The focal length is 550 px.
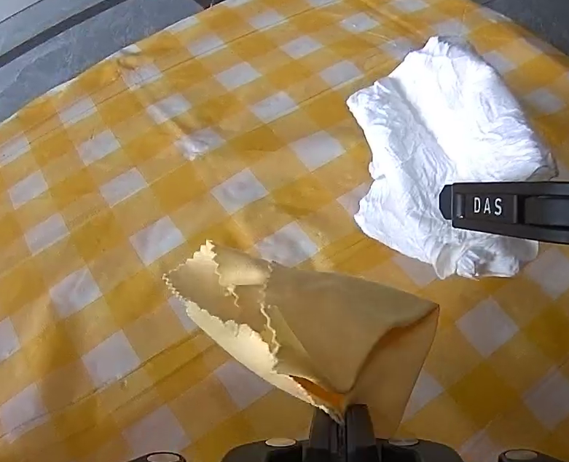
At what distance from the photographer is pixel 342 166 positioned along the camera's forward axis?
0.36 m

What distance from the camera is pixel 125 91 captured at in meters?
0.43

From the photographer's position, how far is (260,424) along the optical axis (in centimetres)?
26.7

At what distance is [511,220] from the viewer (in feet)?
0.54

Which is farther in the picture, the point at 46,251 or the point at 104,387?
the point at 46,251

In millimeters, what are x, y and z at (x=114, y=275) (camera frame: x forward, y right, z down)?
(327, -106, 26)

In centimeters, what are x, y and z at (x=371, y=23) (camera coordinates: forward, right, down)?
(46.2, 7.4, -18.8)

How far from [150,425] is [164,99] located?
25.6 centimetres

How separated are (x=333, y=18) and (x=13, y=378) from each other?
39.0cm

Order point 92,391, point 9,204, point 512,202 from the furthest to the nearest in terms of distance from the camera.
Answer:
point 9,204
point 92,391
point 512,202

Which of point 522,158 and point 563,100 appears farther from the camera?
point 563,100

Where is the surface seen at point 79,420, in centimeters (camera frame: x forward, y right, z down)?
(27.4, -11.6, 10.1)

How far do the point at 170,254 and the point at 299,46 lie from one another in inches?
8.72

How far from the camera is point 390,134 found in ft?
0.93

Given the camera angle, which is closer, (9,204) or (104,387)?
(104,387)

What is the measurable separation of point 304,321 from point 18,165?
0.33 meters

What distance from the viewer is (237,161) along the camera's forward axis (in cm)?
36.9

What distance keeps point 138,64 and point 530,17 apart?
107.4 centimetres

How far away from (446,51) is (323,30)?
0.679ft

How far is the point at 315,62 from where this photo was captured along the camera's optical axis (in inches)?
16.98

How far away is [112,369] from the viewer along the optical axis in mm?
291

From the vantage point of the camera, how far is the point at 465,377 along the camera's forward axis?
275 millimetres

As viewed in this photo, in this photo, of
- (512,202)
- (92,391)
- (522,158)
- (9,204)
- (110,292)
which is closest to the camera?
(512,202)
